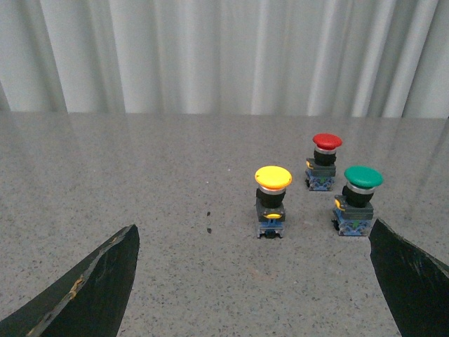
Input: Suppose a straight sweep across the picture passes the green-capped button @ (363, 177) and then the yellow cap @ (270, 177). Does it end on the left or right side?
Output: Left
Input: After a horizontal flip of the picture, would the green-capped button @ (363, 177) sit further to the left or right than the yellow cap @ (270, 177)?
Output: Left
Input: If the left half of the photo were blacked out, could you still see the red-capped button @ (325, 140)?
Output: Yes
